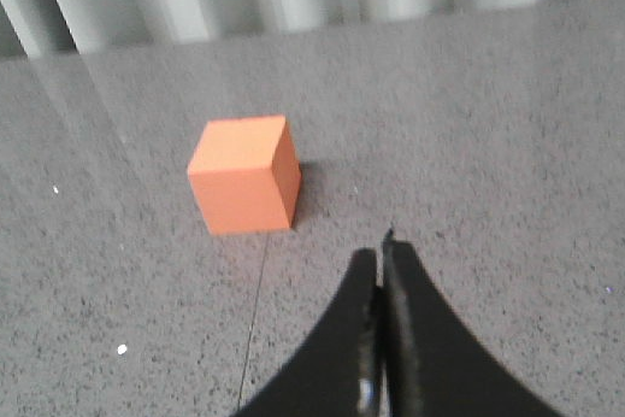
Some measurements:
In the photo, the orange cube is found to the left of the gripper.
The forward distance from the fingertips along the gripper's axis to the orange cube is 268 millimeters.
